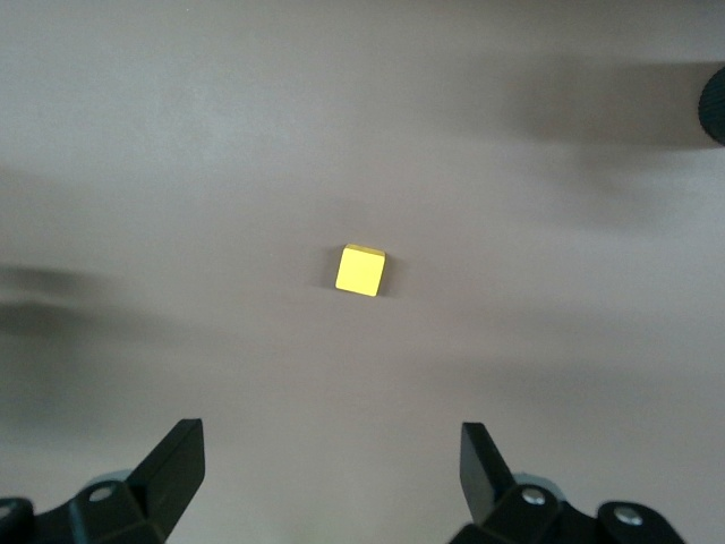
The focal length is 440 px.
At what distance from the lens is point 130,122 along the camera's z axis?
1.798 ft

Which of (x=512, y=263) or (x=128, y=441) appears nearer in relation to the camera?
(x=512, y=263)

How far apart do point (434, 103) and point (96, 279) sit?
49.8cm

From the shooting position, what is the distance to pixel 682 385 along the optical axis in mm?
571

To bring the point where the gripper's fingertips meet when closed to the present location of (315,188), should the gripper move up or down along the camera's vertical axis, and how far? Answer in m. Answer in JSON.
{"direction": "up", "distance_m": 0.167}

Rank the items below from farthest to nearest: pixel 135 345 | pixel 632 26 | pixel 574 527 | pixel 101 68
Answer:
pixel 135 345 → pixel 101 68 → pixel 632 26 → pixel 574 527

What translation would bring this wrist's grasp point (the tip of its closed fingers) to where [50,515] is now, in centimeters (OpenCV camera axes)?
(-6.5, -0.2, -5.9)

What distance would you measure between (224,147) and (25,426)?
1.659ft

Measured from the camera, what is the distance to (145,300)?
590 millimetres

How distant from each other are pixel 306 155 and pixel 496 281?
28.8cm

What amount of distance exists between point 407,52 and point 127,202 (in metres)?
0.400

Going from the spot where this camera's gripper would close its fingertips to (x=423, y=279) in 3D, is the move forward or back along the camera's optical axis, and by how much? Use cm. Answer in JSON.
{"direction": "forward", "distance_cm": 40.1}

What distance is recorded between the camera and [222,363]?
601mm

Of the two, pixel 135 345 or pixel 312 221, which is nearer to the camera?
pixel 312 221

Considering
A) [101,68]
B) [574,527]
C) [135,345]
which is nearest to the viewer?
[574,527]

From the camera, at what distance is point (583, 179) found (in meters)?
0.531

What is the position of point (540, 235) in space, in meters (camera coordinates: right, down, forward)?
(0.219, -0.048, 0.546)

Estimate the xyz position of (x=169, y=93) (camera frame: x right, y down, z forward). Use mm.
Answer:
(-243, -223, 539)

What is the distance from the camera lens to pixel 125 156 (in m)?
0.556

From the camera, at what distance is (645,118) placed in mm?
514

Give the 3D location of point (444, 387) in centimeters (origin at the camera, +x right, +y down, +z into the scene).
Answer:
(10.7, 15.2, 58.9)

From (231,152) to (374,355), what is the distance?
319 mm

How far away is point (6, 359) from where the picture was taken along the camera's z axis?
617 millimetres

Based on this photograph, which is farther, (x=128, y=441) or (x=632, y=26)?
(x=128, y=441)

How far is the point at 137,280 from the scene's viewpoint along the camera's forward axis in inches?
23.05

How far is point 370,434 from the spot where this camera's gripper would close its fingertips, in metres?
0.474

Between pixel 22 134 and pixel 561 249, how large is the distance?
2.305ft
